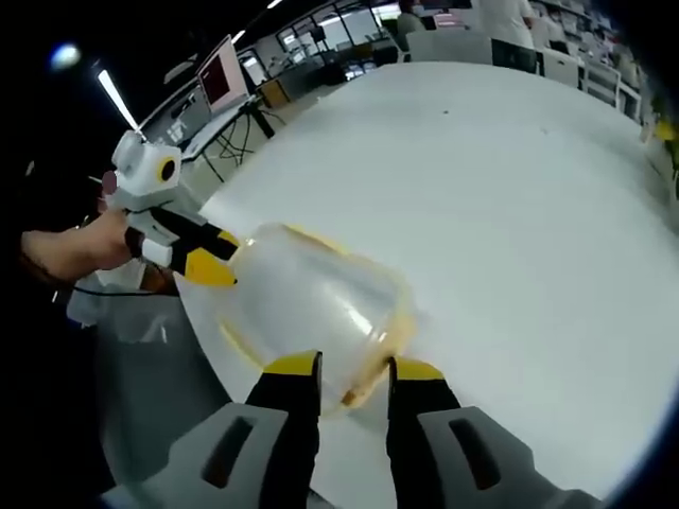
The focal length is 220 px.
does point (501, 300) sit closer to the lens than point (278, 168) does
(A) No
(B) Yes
B

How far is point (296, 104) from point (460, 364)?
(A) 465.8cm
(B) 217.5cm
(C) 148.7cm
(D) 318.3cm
A

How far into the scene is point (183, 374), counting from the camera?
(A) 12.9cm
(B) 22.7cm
B

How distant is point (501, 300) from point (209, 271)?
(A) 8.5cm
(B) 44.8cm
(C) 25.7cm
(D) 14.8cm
C

